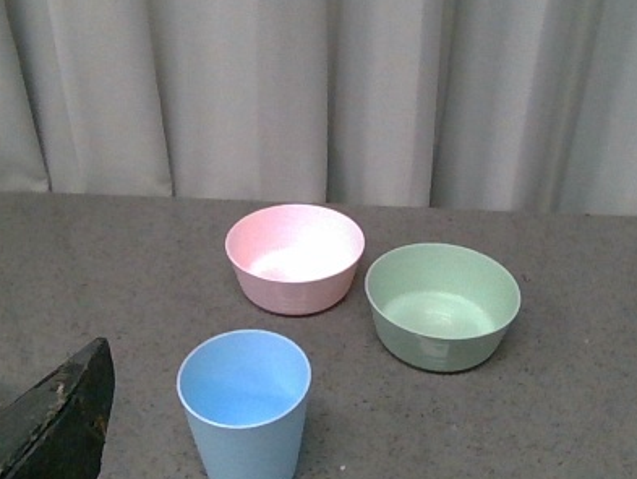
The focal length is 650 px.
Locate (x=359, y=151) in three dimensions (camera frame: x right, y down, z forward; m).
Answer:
(0.042, -0.092, 0.673)

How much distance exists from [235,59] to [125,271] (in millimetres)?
226

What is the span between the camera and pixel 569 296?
57.0 centimetres

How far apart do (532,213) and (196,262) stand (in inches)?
14.10

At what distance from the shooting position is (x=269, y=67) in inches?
23.70

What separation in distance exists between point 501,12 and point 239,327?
14.91 inches

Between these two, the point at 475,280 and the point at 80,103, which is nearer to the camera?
the point at 475,280

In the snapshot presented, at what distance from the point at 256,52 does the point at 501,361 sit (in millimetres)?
348

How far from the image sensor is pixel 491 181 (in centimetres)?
69.4

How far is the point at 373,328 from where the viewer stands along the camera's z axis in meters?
0.53

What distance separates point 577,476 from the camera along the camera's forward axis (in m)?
0.41

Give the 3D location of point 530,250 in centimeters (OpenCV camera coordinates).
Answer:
(20.7, 1.1, 63.3)

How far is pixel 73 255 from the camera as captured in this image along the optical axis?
61.7cm

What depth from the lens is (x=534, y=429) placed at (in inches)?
17.52

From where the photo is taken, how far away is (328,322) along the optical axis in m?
0.54

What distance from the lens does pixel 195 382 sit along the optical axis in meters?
0.39

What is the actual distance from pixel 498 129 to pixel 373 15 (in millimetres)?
179

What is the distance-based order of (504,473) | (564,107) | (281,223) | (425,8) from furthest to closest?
(564,107) → (281,223) → (425,8) → (504,473)

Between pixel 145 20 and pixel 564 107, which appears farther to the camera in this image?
pixel 564 107

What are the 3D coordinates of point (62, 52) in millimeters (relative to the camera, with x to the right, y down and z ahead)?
(-246, -180, 609)

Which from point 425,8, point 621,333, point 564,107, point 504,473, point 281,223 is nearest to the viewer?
point 504,473

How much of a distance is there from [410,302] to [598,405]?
164 millimetres

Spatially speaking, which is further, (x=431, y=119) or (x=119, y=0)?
(x=431, y=119)
